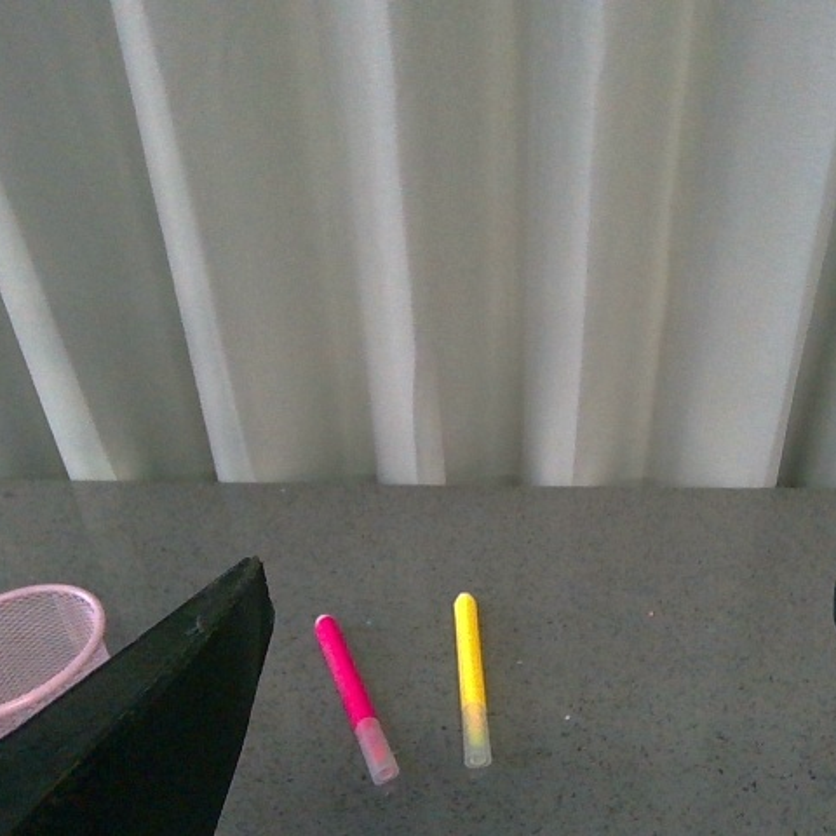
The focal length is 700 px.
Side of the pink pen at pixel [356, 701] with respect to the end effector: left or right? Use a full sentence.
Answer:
The lateral correction needed for the pink pen at pixel [356, 701] is to the left.
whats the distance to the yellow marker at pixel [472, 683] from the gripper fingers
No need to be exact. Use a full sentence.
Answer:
The yellow marker at pixel [472, 683] is located 35 centimetres from the end effector's fingertips.
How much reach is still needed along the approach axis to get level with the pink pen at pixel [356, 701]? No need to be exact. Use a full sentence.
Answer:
In the pointing direction, the distance still to close between the jaws and the pink pen at pixel [356, 701] is 20 centimetres.
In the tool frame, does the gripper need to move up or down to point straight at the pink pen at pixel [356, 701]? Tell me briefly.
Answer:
Move the gripper down.
